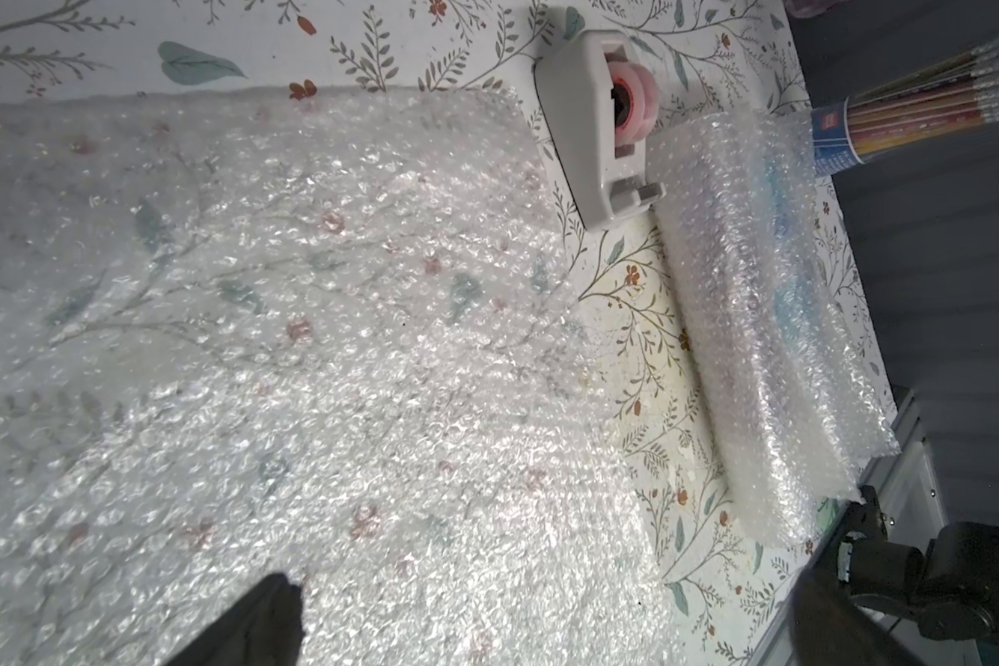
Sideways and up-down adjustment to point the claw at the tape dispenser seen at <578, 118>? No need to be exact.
right 1in and up 2in

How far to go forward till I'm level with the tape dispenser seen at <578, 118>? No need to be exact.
11in

